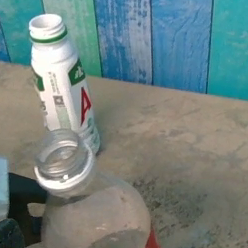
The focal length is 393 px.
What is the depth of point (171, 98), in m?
0.638
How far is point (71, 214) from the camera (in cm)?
23.2
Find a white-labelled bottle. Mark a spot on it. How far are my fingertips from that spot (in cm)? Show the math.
Where the fingertips would meet: pixel (181, 238), depth ~ 9.6 cm
White-labelled bottle: pixel (65, 88), depth ~ 44.9 cm
Ahead = object depth - fingertip depth = 44.9 - 9.6 = 35.3 cm
Right of the fingertips ~ -12.7 cm
Down from the fingertips ~ -5.1 cm
Straight-line distance = sqrt(ahead**2 + right**2 + down**2) = sqrt(35.3**2 + (-12.7)**2 + (-5.1)**2) = 37.9 cm
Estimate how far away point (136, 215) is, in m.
0.253
